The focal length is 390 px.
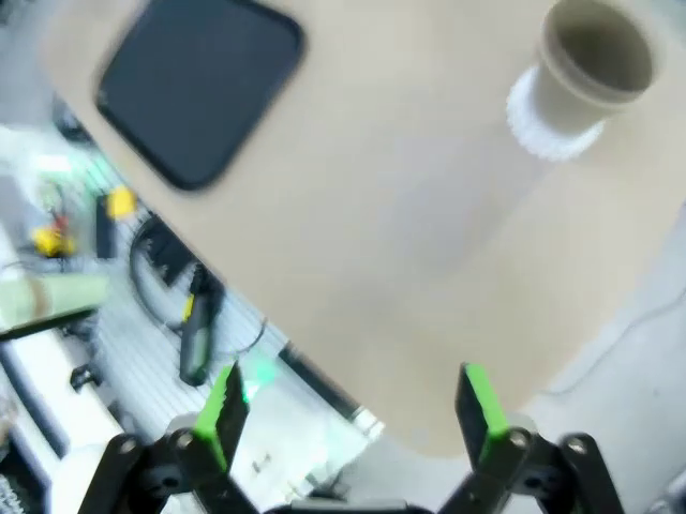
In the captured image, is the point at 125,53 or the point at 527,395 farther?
the point at 125,53

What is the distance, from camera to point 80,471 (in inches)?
11.75

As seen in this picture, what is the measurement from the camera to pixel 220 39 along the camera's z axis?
16.81 inches

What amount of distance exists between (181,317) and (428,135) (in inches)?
21.00

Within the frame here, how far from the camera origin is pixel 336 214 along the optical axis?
40.4 cm

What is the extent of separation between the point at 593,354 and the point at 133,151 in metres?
1.36

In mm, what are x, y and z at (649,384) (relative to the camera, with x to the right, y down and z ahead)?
(1070, 405, 1029)

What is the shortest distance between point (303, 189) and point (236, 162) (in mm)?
95

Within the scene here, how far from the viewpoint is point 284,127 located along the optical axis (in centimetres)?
41.2

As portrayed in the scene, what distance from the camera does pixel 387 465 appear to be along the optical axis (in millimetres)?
1279

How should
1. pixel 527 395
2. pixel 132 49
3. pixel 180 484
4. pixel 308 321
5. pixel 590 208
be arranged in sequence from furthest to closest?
pixel 132 49 → pixel 308 321 → pixel 527 395 → pixel 590 208 → pixel 180 484

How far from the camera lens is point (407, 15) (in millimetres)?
360

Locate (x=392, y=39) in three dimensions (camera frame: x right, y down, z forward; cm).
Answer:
(5.1, -25.0, 36.8)

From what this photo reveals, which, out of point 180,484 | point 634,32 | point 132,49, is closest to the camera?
point 180,484

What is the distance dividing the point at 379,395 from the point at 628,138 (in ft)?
1.26

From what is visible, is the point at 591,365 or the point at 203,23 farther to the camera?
the point at 591,365

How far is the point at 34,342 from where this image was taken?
0.76m

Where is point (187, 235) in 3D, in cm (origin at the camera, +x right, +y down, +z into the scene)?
(-20.1, -4.4, 46.6)

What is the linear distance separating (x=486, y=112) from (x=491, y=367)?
0.26 meters

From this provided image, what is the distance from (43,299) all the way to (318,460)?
564 millimetres

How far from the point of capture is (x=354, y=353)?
0.41m

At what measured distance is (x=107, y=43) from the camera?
500 mm

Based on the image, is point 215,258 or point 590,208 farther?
point 215,258
